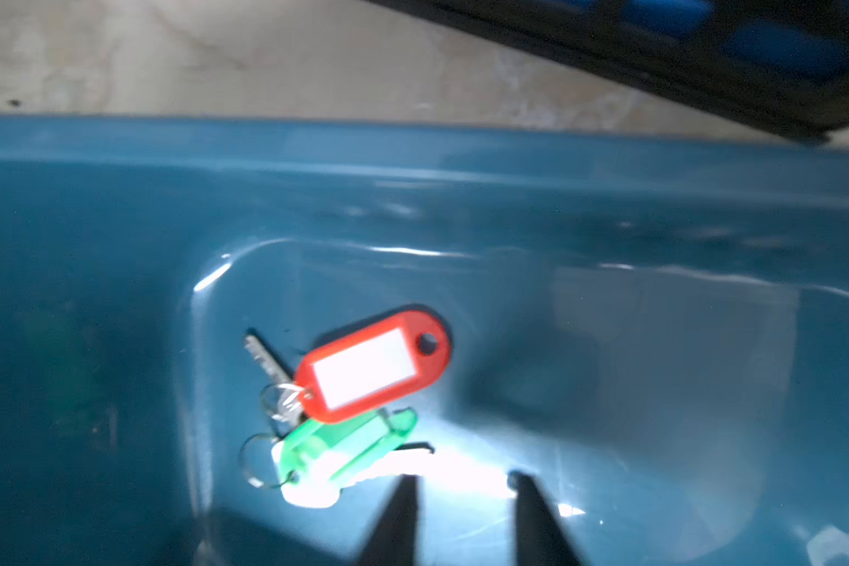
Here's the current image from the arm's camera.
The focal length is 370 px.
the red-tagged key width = 2 centimetres
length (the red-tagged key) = 5 centimetres
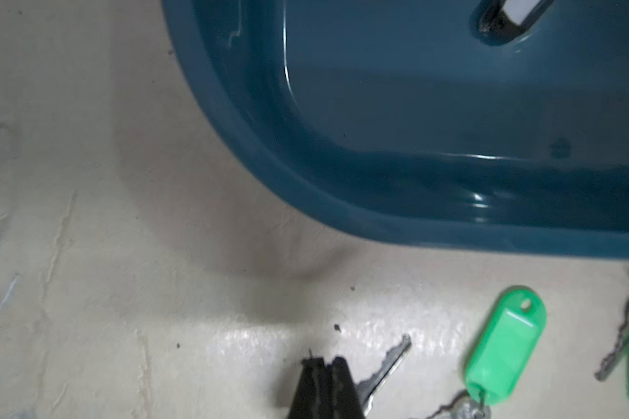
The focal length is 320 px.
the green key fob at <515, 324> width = 2 centimetres
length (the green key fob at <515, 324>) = 5 centimetres
